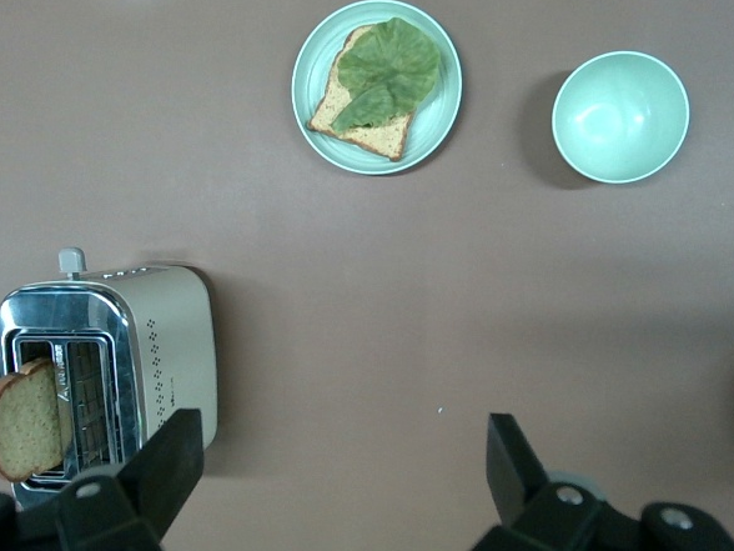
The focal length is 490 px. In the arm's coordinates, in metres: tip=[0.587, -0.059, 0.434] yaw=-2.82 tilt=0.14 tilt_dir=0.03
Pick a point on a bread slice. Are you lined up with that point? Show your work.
Bread slice: at (18, 416)
Going straight down, the gripper lands at: (416, 290)
Offset right in the picture ≈ -0.368 m
Offset up in the picture ≈ -0.098 m
Picture right, in the arm's axes = (cos(yaw), sin(yaw)) = (cos(-2.82), sin(-2.82)) = (-0.949, -0.316)
Picture up, in the arm's axes = (-sin(yaw), cos(yaw)) = (0.316, -0.949)
Move = offset right × picture right + offset up × picture up = -0.368 × (-0.949, -0.316) + (-0.098) × (0.316, -0.949) = (0.318, 0.209) m
Target = tip + move = (0.587, -0.059) + (0.318, 0.209) = (0.905, 0.150) m
Length of the move = √(0.318² + 0.209²) = 0.381 m
Lined up (within 0.02 m)? 0.381 ≥ 0.02, so no
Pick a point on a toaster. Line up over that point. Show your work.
Toaster: at (126, 335)
Going straight down, the gripper lands at: (416, 290)
Offset right in the picture ≈ -0.266 m
Offset up in the picture ≈ -0.023 m
Picture right, in the arm's axes = (cos(yaw), sin(yaw)) = (cos(-2.82), sin(-2.82)) = (-0.949, -0.316)
Picture up, in the arm's axes = (-sin(yaw), cos(yaw)) = (0.316, -0.949)
Move = offset right × picture right + offset up × picture up = -0.266 × (-0.949, -0.316) + (-0.023) × (0.316, -0.949) = (0.245, 0.106) m
Target = tip + move = (0.587, -0.059) + (0.245, 0.106) = (0.832, 0.047) m
Length of the move = √(0.245² + 0.106²) = 0.267 m
Already lined up (within 0.02 m)? 0.267 ≥ 0.02, so no
